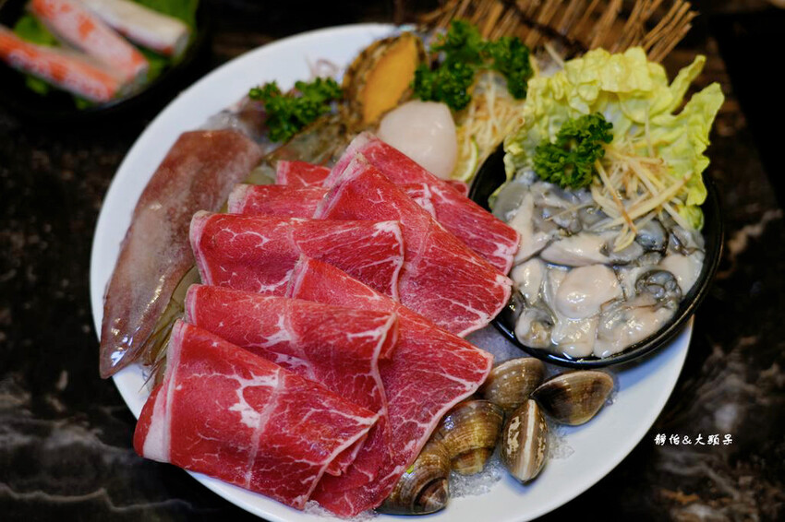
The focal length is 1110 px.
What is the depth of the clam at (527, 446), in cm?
55.4
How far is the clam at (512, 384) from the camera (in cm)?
56.6
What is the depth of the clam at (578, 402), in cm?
56.7
